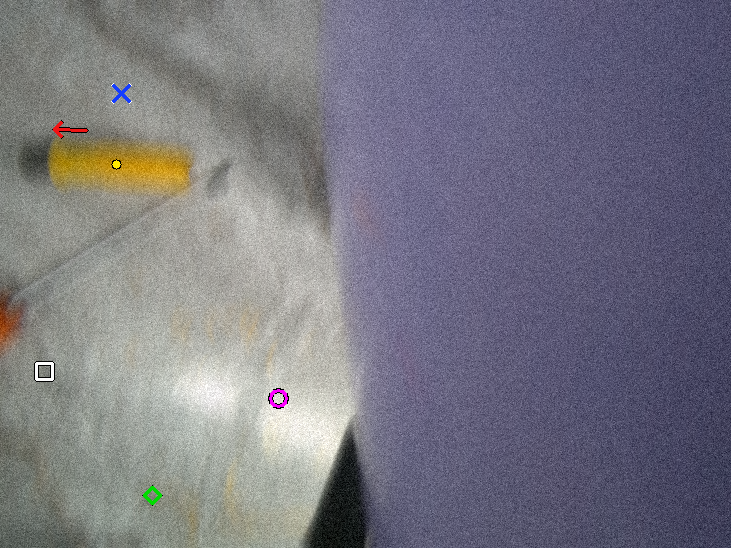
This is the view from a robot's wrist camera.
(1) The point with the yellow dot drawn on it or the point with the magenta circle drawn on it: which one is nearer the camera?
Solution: The point with the yellow dot drawn on it.
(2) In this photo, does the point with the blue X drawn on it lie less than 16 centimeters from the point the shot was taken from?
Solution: No.
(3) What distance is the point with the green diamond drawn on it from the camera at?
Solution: ~24 centimeters.
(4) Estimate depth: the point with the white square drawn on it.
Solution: ~21 centimeters.
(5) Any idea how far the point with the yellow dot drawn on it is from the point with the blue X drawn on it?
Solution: ~4 centimeters.
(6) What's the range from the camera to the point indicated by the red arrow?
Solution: ~20 centimeters.
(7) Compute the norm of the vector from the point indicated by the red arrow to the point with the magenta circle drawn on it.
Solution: ~21 centimeters.
